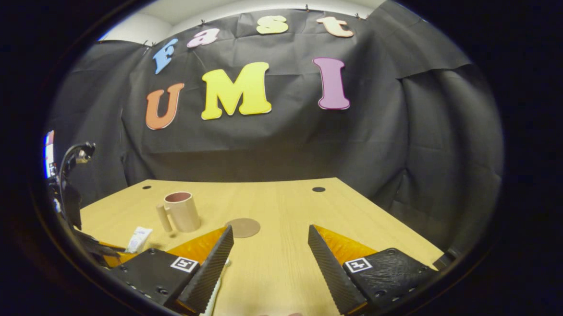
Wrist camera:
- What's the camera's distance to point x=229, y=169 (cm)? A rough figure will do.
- 69 centimeters
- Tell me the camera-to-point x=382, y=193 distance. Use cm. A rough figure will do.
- 70 centimeters
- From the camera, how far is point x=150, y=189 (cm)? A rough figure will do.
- 54 centimeters
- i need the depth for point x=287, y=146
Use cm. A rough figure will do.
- 68 centimeters
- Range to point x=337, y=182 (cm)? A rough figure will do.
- 66 centimeters
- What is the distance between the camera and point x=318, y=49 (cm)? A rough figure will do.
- 60 centimeters
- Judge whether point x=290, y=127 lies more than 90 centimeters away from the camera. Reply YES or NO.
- NO
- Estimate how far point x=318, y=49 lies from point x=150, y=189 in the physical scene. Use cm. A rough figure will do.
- 120 centimeters
